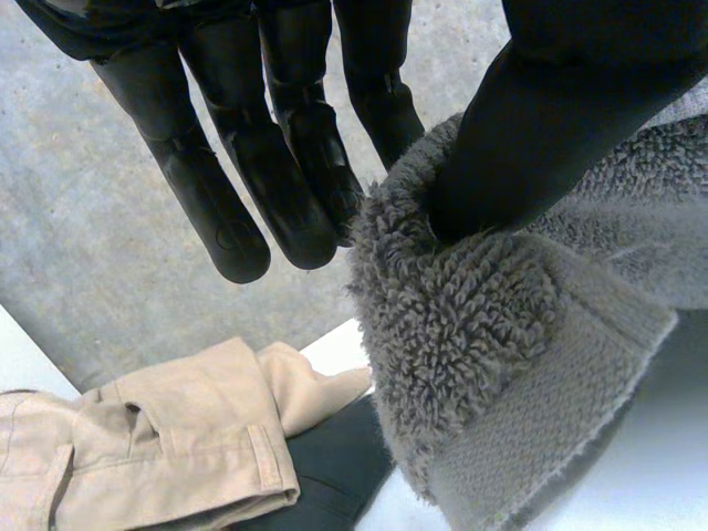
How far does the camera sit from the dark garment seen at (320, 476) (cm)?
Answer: Roughly 31.4 centimeters
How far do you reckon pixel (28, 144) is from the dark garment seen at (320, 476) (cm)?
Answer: Roughly 53.5 centimeters
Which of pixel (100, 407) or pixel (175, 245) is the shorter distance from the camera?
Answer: Pixel (100, 407)
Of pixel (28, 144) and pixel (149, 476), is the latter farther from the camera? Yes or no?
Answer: No
